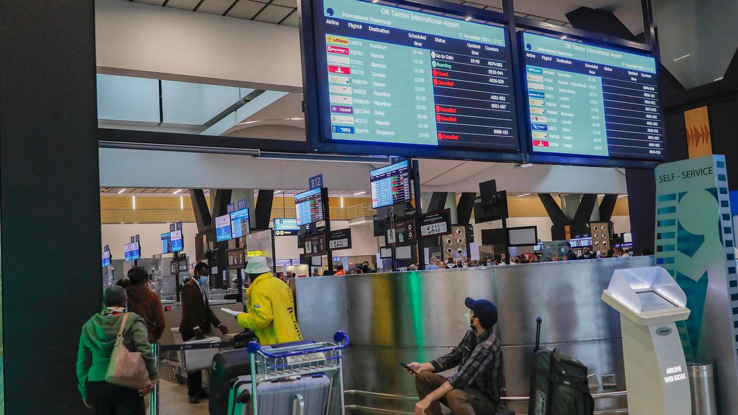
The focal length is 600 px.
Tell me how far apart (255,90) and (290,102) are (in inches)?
26.4

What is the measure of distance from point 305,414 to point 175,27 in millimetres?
5957

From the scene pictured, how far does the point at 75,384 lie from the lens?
3734mm

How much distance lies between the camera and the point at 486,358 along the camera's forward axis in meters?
4.16

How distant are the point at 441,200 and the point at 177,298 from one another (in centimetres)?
854

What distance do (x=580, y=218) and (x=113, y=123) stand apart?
17118mm

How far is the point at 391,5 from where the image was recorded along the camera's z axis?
15.7ft

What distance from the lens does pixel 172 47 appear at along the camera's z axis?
755cm

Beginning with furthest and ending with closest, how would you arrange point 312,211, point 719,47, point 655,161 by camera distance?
point 312,211
point 719,47
point 655,161

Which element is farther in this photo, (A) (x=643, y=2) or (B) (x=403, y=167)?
(B) (x=403, y=167)

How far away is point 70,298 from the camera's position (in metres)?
3.70

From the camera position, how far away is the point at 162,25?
7477mm

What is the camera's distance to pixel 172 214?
26609 millimetres

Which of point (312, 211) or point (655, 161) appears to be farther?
point (312, 211)

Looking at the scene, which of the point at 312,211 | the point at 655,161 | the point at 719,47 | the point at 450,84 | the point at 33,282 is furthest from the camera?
the point at 312,211

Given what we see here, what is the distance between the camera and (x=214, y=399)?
360 centimetres

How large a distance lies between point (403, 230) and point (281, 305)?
3.07 meters

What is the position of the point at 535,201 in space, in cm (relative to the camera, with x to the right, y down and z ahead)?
(920, -33, 3294)

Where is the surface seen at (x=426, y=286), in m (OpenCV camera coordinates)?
(0.52, 0.70, 5.33)

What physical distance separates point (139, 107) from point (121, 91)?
49cm

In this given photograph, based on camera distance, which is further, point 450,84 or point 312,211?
point 312,211

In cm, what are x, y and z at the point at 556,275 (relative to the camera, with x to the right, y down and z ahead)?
(165, 60, 525)

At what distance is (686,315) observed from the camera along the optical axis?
4.01 m
